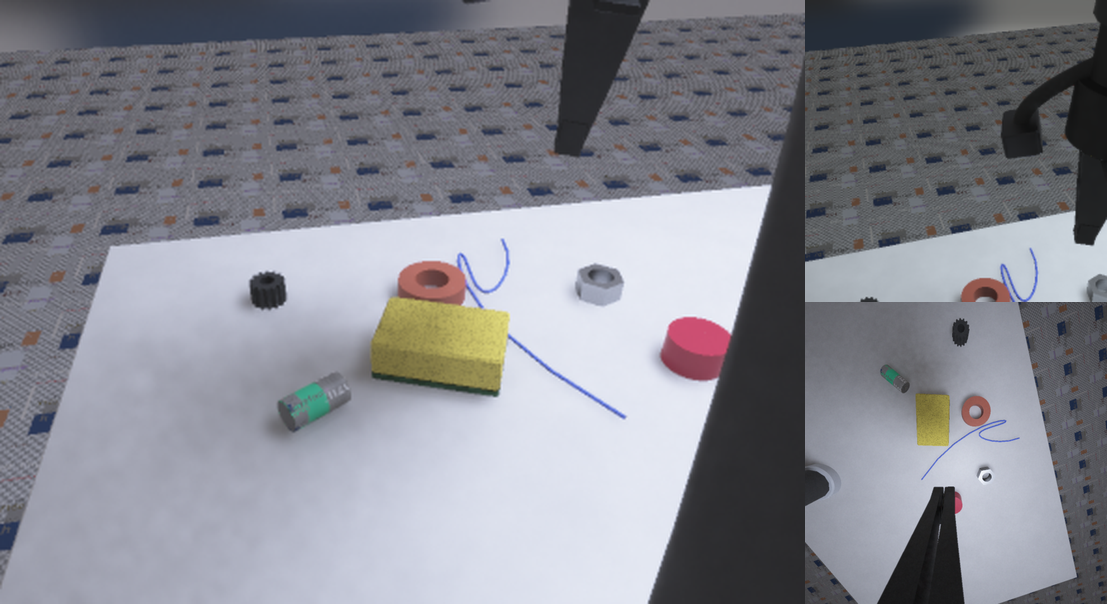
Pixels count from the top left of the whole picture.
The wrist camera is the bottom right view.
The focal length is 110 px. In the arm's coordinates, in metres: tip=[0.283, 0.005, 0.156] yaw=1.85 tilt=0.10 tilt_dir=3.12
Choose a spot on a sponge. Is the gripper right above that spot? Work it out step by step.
Sponge: at (932, 419)
Going straight down, the gripper lands at: (948, 454)
Offset right in the picture ≈ -0.032 m
Offset up in the picture ≈ 0.081 m
Picture right, in the arm's axes = (cos(yaw), sin(yaw)) = (cos(1.85), sin(1.85)) = (-0.276, 0.961)
Picture up, in the arm's axes = (-sin(yaw), cos(yaw)) = (-0.961, -0.276)
Move = offset right * picture right + offset up * picture up = -0.032 * (-0.276, 0.961) + 0.081 * (-0.961, -0.276) = (-0.069, -0.053) m
Goal = tip + move = (0.283, 0.005) + (-0.069, -0.053) = (0.214, -0.048) m
Distance to move = sqrt((-0.069)^2 + (-0.053)^2) = 0.087 m
Lined up (within 0.02 m)? 0.087 >= 0.02, so no
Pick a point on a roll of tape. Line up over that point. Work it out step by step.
Roll of tape: at (983, 408)
Going straight down, the gripper lands at: (948, 454)
Offset right in the picture ≈ 0.077 m
Offset up in the picture ≈ 0.107 m
Picture right, in the arm's axes = (cos(yaw), sin(yaw)) = (cos(1.85), sin(1.85)) = (-0.276, 0.961)
Picture up, in the arm's axes = (-sin(yaw), cos(yaw)) = (-0.961, -0.276)
Move = offset right * picture right + offset up * picture up = 0.077 * (-0.276, 0.961) + 0.107 * (-0.961, -0.276) = (-0.124, 0.044) m
Goal = tip + move = (0.283, 0.005) + (-0.124, 0.044) = (0.159, 0.049) m
Distance to move = sqrt((-0.124)^2 + 0.044^2) = 0.132 m
Already lined up (within 0.02 m)? 0.132 >= 0.02, so no
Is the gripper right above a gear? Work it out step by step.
Gear: at (958, 336)
Going straight down, the gripper lands at: (948, 454)
Offset right in the picture ≈ 0.023 m
Offset up in the picture ≈ 0.237 m
Picture right, in the arm's axes = (cos(yaw), sin(yaw)) = (cos(1.85), sin(1.85)) = (-0.276, 0.961)
Picture up, in the arm's axes = (-sin(yaw), cos(yaw)) = (-0.961, -0.276)
Move = offset right * picture right + offset up * picture up = 0.023 * (-0.276, 0.961) + 0.237 * (-0.961, -0.276) = (-0.234, -0.043) m
Goal = tip + move = (0.283, 0.005) + (-0.234, -0.043) = (0.049, -0.038) m
Distance to move = sqrt((-0.234)^2 + (-0.043)^2) = 0.238 m
Lined up (within 0.02 m)? 0.238 >= 0.02, so no
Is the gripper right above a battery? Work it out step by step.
Battery: at (894, 378)
Going straight down, the gripper lands at: (948, 454)
Offset right in the picture ≈ -0.105 m
Offset up in the picture ≈ 0.160 m
Picture right, in the arm's axes = (cos(yaw), sin(yaw)) = (cos(1.85), sin(1.85)) = (-0.276, 0.961)
Picture up, in the arm's axes = (-sin(yaw), cos(yaw)) = (-0.961, -0.276)
Move = offset right * picture right + offset up * picture up = -0.105 * (-0.276, 0.961) + 0.160 * (-0.961, -0.276) = (-0.125, -0.145) m
Goal = tip + move = (0.283, 0.005) + (-0.125, -0.145) = (0.158, -0.140) m
Distance to move = sqrt((-0.125)^2 + (-0.145)^2) = 0.191 m
Lined up (within 0.02 m)? 0.191 >= 0.02, so no
